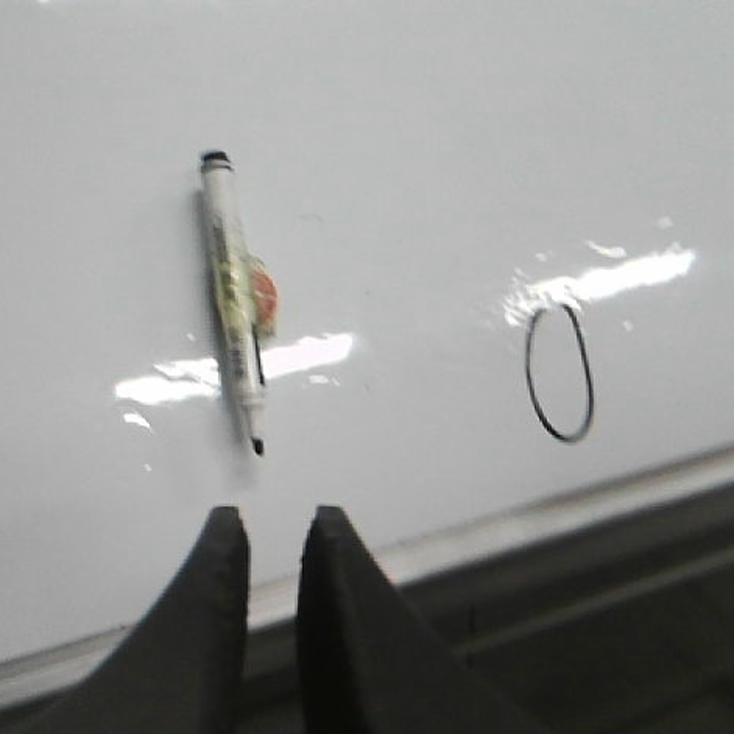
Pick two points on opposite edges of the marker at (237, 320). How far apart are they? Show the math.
True size ≈ 13.3 cm
Opposite edges: (220, 152), (251, 445)
Size in pixels = √((251 - 220)² + (445 - 152)²) = 295 px
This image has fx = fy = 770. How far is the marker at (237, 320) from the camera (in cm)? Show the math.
Depth = focal length × true size / size in pixels = 770 × 13.3 / 295 = 34.7 cm
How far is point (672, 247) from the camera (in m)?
0.429
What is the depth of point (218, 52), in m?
0.376
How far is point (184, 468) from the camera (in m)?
0.355
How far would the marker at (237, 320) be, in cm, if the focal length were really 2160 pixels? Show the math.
Depth = focal length × true size / size in pixels = 2160 × 13.3 / 295 = 97.4 cm
